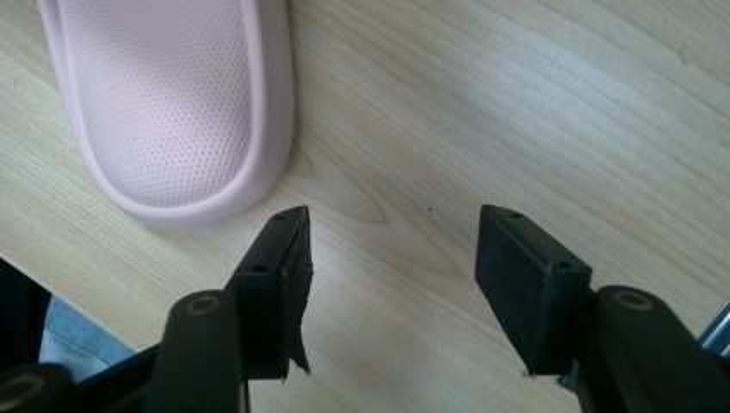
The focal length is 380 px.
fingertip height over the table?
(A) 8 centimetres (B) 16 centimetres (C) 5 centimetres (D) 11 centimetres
(C) 5 centimetres
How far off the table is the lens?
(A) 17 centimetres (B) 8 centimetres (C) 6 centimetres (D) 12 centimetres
(A) 17 centimetres
